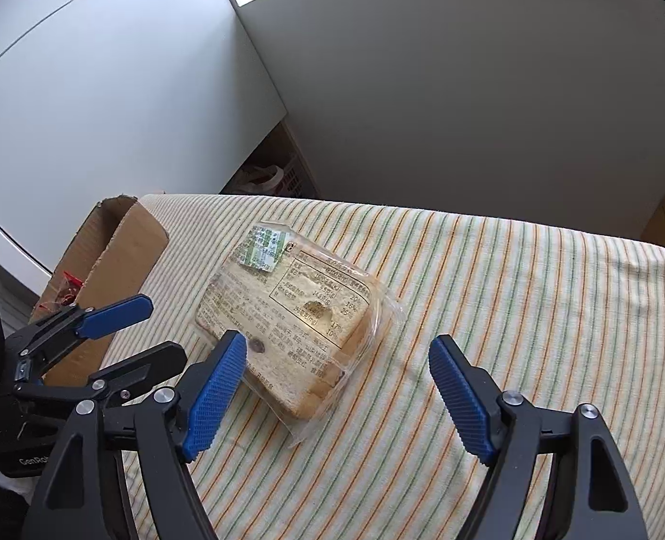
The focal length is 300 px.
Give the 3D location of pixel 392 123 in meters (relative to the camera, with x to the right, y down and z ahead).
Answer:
(0.131, -0.320, 0.581)

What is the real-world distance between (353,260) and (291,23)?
1.825ft

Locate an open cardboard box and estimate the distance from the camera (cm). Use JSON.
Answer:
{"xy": [126, 268], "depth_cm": 24.6}

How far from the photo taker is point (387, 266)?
18.6 cm

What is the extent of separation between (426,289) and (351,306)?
2.25 inches

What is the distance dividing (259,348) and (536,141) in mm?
609

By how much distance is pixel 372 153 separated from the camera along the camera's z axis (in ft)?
2.243

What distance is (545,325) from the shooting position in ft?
0.428

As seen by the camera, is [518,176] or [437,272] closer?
[437,272]

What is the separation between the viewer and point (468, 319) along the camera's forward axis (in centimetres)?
15.1

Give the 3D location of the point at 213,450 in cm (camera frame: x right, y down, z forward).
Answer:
(-7.7, 11.7, 15.4)

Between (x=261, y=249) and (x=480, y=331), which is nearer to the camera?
(x=480, y=331)

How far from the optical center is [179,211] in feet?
1.043

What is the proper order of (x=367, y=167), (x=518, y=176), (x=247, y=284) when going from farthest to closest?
(x=367, y=167)
(x=518, y=176)
(x=247, y=284)

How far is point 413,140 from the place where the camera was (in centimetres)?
59.4

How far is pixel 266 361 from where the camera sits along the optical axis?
5.55 inches

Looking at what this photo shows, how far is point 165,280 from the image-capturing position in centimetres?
26.0

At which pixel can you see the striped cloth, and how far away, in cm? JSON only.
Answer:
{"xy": [525, 291], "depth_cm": 14.5}

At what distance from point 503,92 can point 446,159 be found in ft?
0.719
